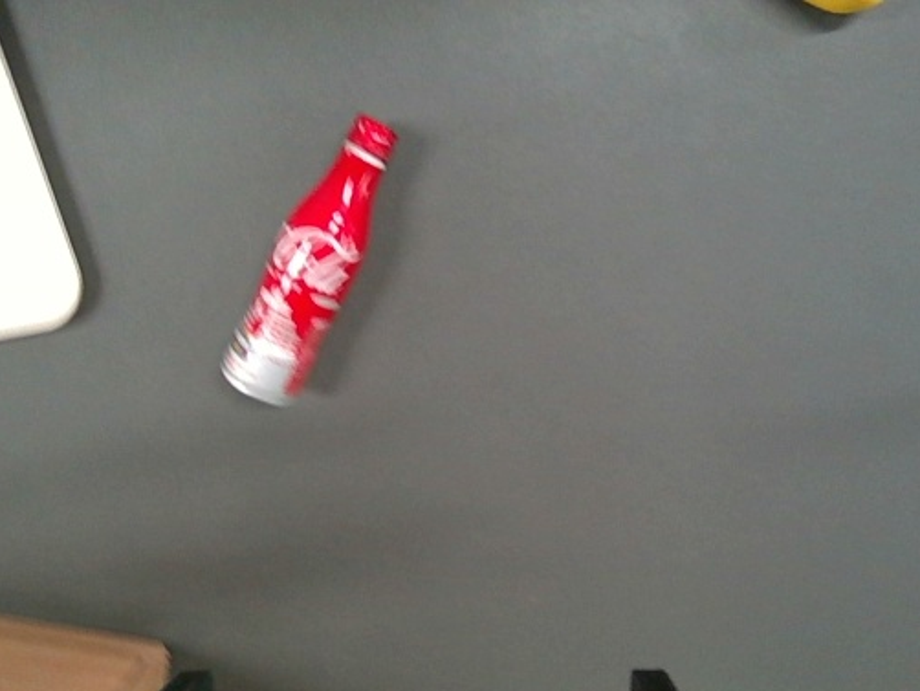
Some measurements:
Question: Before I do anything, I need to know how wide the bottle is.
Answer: 0.048 m

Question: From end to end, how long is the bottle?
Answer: 0.182 m

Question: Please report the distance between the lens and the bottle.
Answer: 0.412 m

